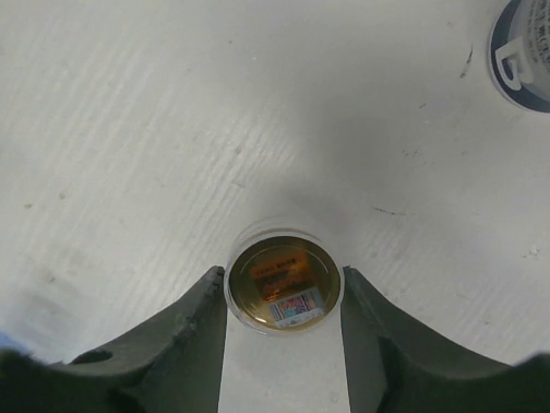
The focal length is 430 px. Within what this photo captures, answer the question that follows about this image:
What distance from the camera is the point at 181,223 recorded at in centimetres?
19.1

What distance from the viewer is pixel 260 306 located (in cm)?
14.0

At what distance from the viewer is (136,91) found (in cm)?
18.6

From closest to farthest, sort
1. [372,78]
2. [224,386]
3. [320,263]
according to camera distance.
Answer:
[320,263]
[372,78]
[224,386]

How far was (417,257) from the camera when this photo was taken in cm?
18.3

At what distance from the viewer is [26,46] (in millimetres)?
187

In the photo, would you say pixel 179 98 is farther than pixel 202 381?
Yes

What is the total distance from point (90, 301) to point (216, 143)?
95 mm

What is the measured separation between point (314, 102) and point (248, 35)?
39mm

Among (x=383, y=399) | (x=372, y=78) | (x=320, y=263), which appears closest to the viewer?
(x=383, y=399)

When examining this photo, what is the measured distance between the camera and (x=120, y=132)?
188 mm

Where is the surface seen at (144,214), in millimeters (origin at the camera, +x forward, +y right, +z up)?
(192, -58, -4)

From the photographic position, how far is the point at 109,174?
19.1 cm

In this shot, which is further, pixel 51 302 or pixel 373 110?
pixel 51 302

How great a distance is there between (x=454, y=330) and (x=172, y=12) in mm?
183

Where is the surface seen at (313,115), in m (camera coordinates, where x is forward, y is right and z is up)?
(0.180, 0.016, 0.038)

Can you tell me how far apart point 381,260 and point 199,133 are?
0.096 m

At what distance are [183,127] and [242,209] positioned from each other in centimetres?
4.3

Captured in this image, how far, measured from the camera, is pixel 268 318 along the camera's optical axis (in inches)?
5.58

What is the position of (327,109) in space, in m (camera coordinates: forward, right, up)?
(0.179, 0.022, 0.040)

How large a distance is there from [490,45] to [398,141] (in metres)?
0.050

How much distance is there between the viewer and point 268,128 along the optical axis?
18.3cm

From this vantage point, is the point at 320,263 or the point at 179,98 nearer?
the point at 320,263
